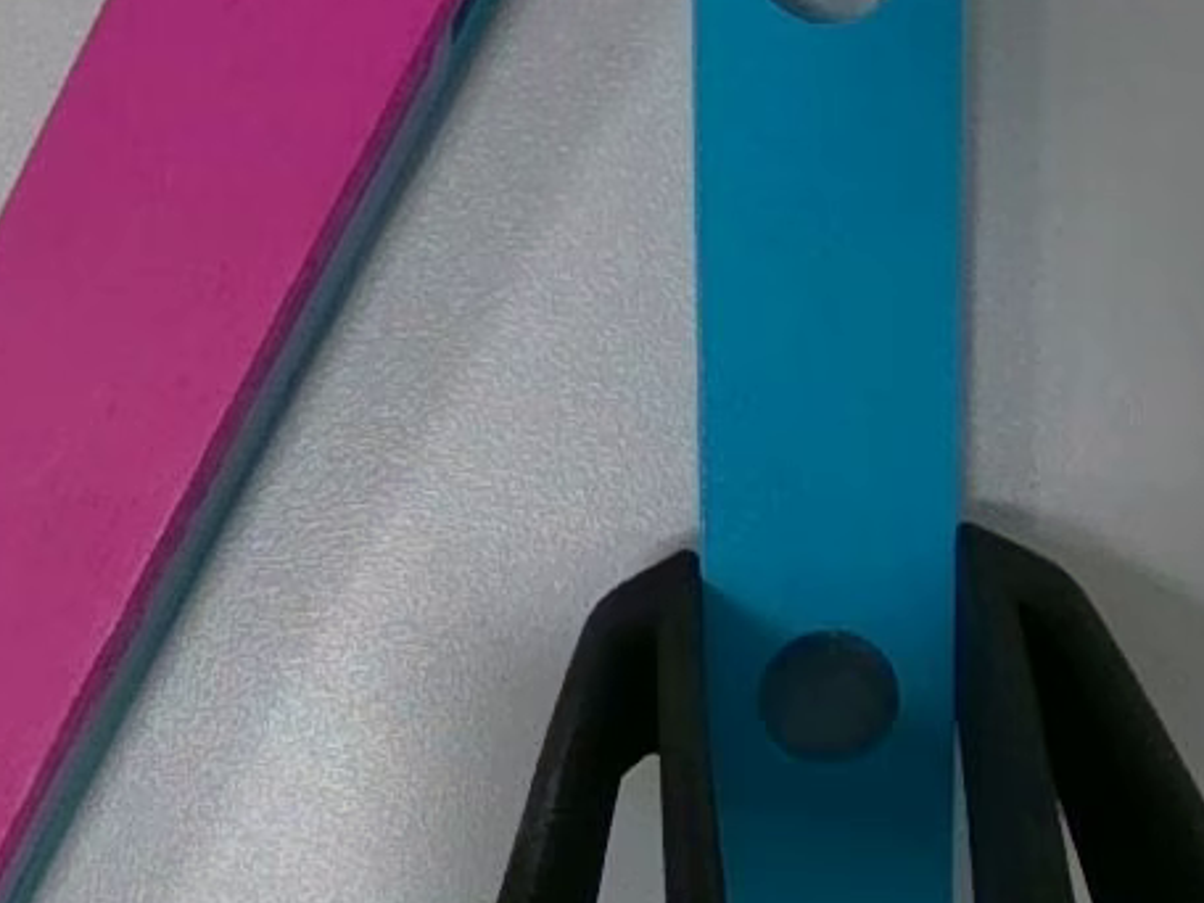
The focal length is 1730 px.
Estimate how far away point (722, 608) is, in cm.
12.1
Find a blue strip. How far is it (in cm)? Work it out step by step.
Position in the image: (827, 370)
Edges: (703, 620), (954, 620)
Span in pixels = 954 − 703 = 251 px
Physical span ≈ 1.8 cm
Depth = focal length × physical span ÷ span in pixels = 1730 × 1.8 ÷ 251 = 12.4 cm
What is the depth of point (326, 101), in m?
0.112
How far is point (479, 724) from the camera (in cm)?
12.9
